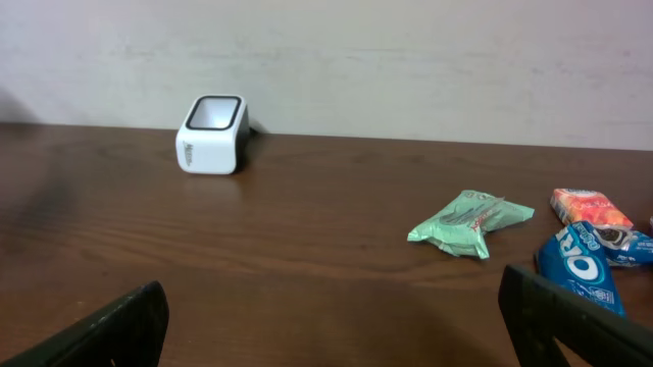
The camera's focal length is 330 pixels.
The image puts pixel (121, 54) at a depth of 57 centimetres.
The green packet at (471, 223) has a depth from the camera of 34 centimetres.
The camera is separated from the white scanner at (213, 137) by 46 centimetres.
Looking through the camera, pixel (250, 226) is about 39 centimetres away.
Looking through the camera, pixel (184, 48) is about 56 centimetres away.
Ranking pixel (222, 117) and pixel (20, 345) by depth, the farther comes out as pixel (222, 117).
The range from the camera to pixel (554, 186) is 47 centimetres.
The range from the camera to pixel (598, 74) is 51 centimetres.
